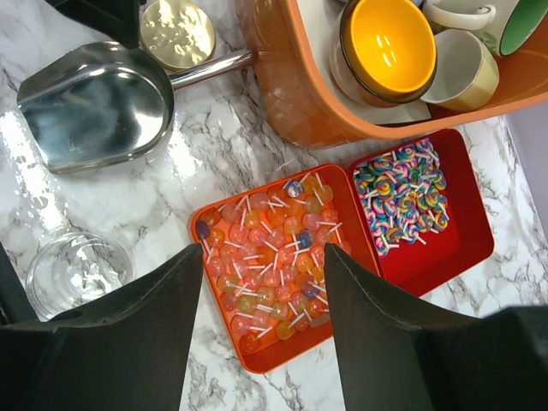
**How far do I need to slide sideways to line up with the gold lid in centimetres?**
Around 10.3 cm to the left.

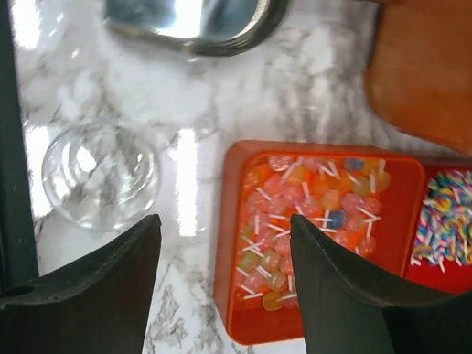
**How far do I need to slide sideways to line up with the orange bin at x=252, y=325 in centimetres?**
Around 1.9 cm to the right.

